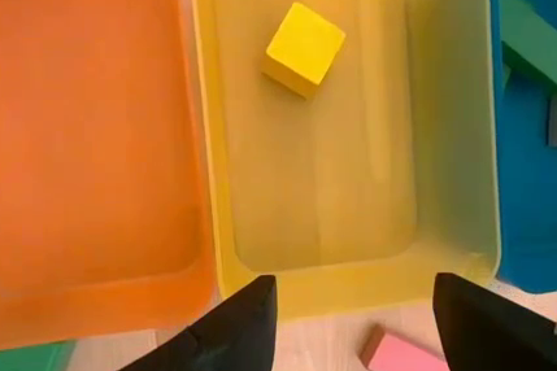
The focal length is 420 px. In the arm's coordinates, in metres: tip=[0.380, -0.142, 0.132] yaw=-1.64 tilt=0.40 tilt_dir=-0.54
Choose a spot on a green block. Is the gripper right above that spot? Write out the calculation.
Green block: pixel (542, 55)
Going straight down, the gripper lands at: (286, 261)
Offset right in the image ≈ 0.134 m
Offset up in the image ≈ 0.114 m
Image right, in the arm's axes = (cos(yaw), sin(yaw)) = (cos(-1.64), sin(-1.64)) = (-0.069, -0.998)
Image up, in the arm's axes = (-sin(yaw), cos(yaw)) = (0.998, -0.069)
Move = offset right × image right + offset up × image up = 0.134 × (-0.069, -0.998) + 0.114 × (0.998, -0.069) = (0.105, -0.142) m
Goal = tip + move = (0.380, -0.142) + (0.105, -0.142) = (0.485, -0.284) m
Distance to move = √(0.105² + (-0.142)²) = 0.177 m
Lined up (within 0.02 m)? 0.177 ≥ 0.02, so no
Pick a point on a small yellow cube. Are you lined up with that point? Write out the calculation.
Small yellow cube: pixel (308, 39)
Going straight down, the gripper lands at: (286, 261)
Offset right in the image ≈ 0.005 m
Offset up in the image ≈ 0.110 m
Image right, in the arm's axes = (cos(yaw), sin(yaw)) = (cos(-1.64), sin(-1.64)) = (-0.069, -0.998)
Image up, in the arm's axes = (-sin(yaw), cos(yaw)) = (0.998, -0.069)
Move = offset right × image right + offset up × image up = 0.005 × (-0.069, -0.998) + 0.110 × (0.998, -0.069) = (0.109, -0.013) m
Goal = tip + move = (0.380, -0.142) + (0.109, -0.013) = (0.489, -0.155) m
Distance to move = √(0.109² + (-0.013)²) = 0.110 m
Lined up (within 0.02 m)? 0.110 ≥ 0.02, so no
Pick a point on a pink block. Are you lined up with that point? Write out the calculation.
Pink block: pixel (395, 358)
Going straight down, the gripper lands at: (286, 261)
Offset right in the image ≈ 0.063 m
Offset up in the image ≈ -0.057 m
Image right, in the arm's axes = (cos(yaw), sin(yaw)) = (cos(-1.64), sin(-1.64)) = (-0.069, -0.998)
Image up, in the arm's axes = (-sin(yaw), cos(yaw)) = (0.998, -0.069)
Move = offset right × image right + offset up × image up = 0.063 × (-0.069, -0.998) + (-0.057) × (0.998, -0.069) = (-0.061, -0.059) m
Goal = tip + move = (0.380, -0.142) + (-0.061, -0.059) = (0.319, -0.201) m
Distance to move = √((-0.061)² + (-0.059)²) = 0.085 m
Lined up (within 0.02 m)? 0.085 ≥ 0.02, so no
